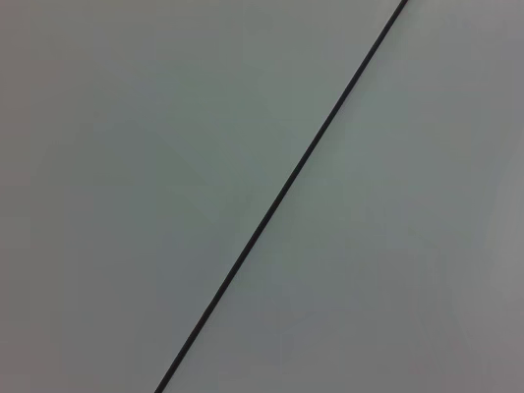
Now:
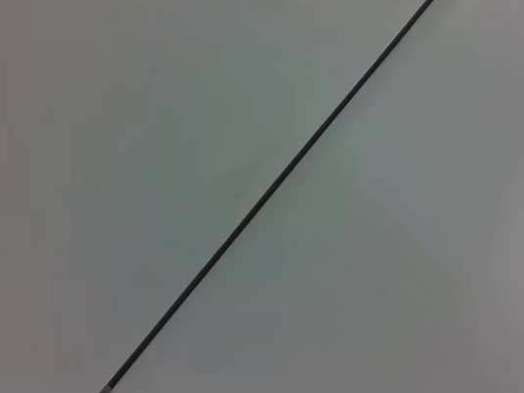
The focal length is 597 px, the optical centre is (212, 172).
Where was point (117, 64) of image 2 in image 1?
[86, 140]
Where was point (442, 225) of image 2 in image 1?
[422, 253]
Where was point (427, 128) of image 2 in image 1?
[394, 160]
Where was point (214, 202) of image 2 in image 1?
[196, 261]
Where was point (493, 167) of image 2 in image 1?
[462, 190]
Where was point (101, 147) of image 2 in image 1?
[79, 223]
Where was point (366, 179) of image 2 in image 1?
[342, 218]
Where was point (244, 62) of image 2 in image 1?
[209, 121]
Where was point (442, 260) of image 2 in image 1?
[426, 288]
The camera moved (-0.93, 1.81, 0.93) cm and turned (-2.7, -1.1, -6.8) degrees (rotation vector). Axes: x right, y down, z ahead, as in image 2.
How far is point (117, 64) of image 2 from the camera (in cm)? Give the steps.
Same point in image 1: (86, 140)
Lens distortion: small
Without the rotation = (86, 140) rotated by (2.7, 1.1, 6.8) degrees = (104, 98)
Disparity in y = 98 - 64 = 34 px
Pixels from centre = 98 - 172 = -74 px
Depth = (focal length * move down - pixels from centre * move ahead) / disparity = (597 * 1.81 - (-74) * 0.93) / 34 = (1080.57 - (-68.82)) / 34 = 1149.39 / 34 = 33.8 cm
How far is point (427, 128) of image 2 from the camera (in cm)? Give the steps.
Same point in image 1: (394, 160)
Lens distortion: small
Without the rotation = (394, 160) rotated by (2.7, 1.1, 6.8) degrees = (409, 154)
Disparity in y = 154 - 128 = 26 px
Pixels from centre = 154 - 172 = -18 px
Depth = (focal length * move down - pixels from centre * move ahead) / disparity = (597 * 1.81 - (-18) * 0.93) / 26 = (1080.57 - (-16.74)) / 26 = 1097.31 / 26 = 42.2 cm
